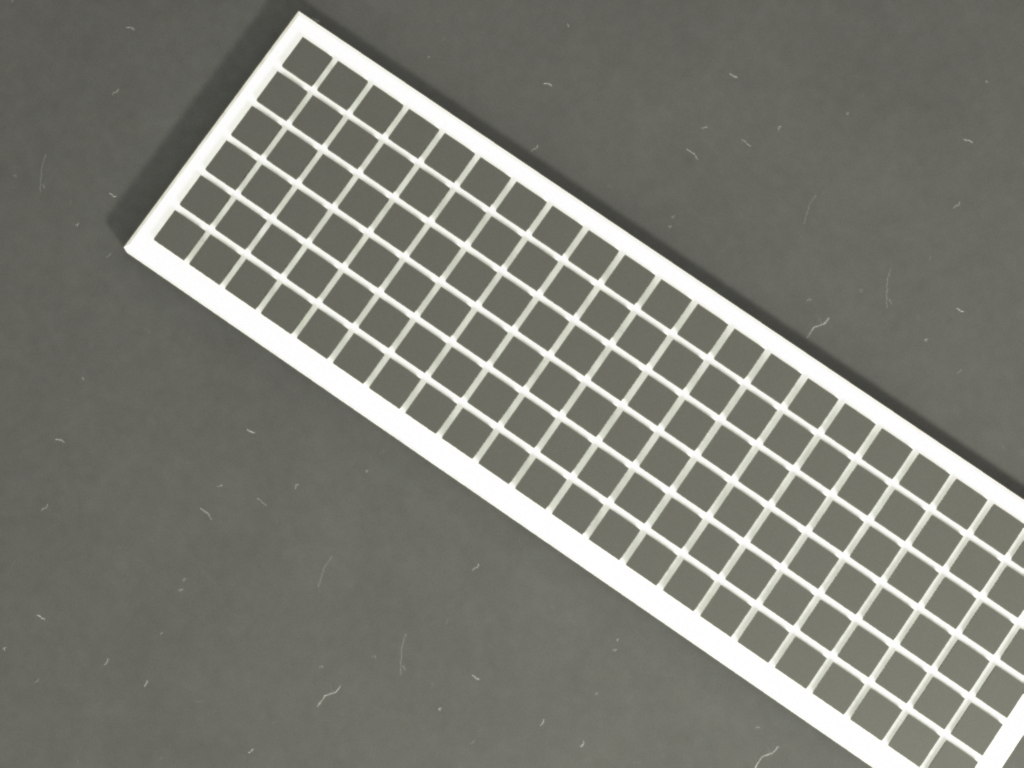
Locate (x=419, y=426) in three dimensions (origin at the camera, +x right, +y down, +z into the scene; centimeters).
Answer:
(-4.0, 1.8, 114.2)

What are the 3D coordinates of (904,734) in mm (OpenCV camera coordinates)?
(164, 147, 1117)

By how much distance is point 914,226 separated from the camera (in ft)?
3.849

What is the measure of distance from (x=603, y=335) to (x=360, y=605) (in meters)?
0.156

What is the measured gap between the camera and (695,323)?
1148mm

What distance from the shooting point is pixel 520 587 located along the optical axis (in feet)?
3.754

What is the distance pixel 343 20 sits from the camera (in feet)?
3.900

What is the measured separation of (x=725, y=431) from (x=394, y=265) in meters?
0.159

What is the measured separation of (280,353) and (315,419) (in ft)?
0.108

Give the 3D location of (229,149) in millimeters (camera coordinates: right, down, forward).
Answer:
(-123, -102, 1160)

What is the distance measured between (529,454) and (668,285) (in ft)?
0.312

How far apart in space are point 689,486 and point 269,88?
0.827ft

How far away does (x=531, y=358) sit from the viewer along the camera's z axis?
114.5 cm

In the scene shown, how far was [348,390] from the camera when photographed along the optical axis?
3.756ft

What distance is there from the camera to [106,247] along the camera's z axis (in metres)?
1.170

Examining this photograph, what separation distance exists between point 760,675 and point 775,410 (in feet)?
0.371

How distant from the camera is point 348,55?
3.843 ft

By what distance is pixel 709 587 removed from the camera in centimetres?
112.7
